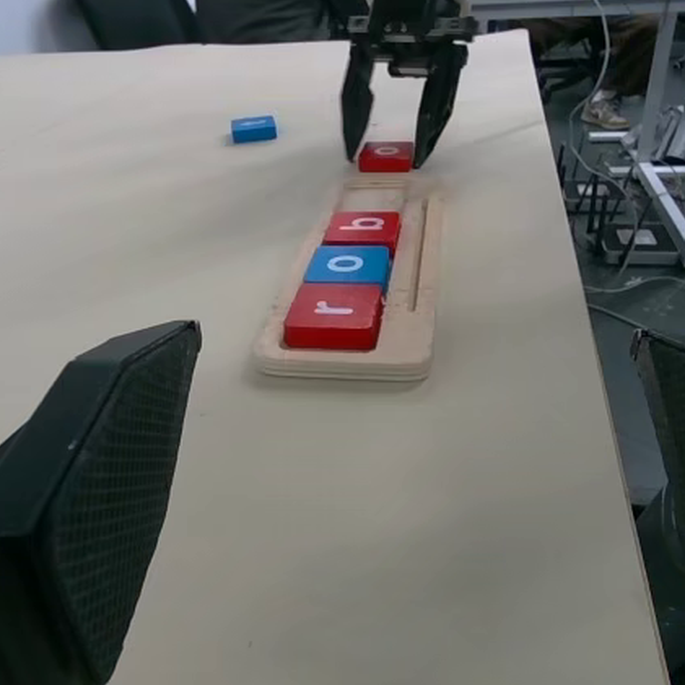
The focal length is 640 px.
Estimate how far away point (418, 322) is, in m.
0.222
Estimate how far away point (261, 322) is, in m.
0.242
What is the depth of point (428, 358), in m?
0.206
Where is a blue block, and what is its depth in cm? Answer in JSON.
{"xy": [248, 130], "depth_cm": 42.1}
